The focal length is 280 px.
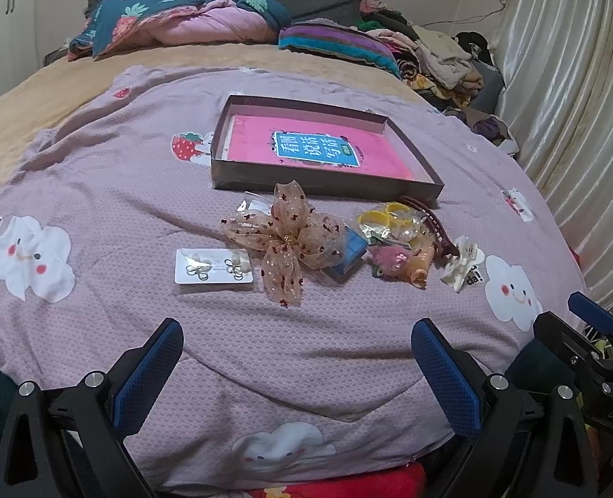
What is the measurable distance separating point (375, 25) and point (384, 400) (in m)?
2.04

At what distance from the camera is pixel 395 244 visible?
0.867ft

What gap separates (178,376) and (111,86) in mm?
729

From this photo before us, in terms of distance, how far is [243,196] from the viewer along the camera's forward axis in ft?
0.97

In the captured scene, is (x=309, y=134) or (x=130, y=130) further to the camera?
(x=309, y=134)

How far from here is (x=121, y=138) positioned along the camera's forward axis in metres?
0.33

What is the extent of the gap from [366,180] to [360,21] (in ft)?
6.79

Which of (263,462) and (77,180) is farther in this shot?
(77,180)

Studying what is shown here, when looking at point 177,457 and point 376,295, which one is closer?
point 177,457

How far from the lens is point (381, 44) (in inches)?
43.35

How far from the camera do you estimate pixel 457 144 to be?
581 mm

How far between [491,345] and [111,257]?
40.4 cm

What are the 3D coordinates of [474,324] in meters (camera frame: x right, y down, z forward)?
(0.183, 0.081, 0.255)

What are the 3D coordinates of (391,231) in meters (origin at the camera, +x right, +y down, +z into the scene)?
(0.093, -0.019, 0.295)

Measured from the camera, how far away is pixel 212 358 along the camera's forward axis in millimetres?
182

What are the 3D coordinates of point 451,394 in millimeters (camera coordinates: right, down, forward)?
(48, 48, 74)

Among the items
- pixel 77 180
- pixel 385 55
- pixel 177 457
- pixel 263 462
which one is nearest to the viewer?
pixel 177 457

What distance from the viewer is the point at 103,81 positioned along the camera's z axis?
541mm

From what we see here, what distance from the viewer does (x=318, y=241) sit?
232 mm

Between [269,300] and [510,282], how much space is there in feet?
1.06

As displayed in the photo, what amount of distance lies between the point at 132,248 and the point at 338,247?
0.607ft

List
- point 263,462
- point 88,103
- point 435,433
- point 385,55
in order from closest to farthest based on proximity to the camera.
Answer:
point 263,462 → point 435,433 → point 88,103 → point 385,55

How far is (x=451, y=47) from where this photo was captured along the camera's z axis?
1390 millimetres
